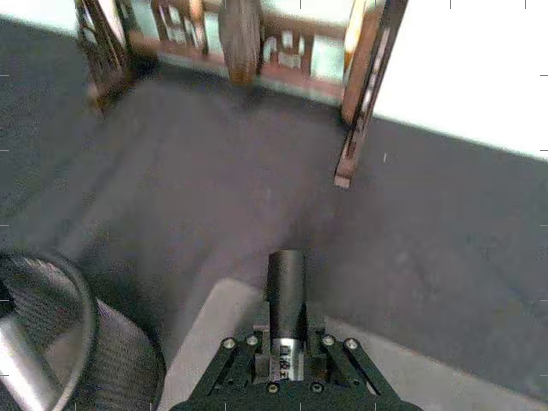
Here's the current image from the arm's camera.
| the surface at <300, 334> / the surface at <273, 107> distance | 25cm. |
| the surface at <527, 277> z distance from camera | 24cm. |
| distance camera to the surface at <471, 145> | 31cm. |
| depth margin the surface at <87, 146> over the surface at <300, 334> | 16cm. |
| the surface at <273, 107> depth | 34cm. |
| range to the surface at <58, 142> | 32cm. |
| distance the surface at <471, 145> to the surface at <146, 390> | 33cm. |
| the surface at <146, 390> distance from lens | 18cm. |
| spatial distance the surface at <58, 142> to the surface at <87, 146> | 3cm. |
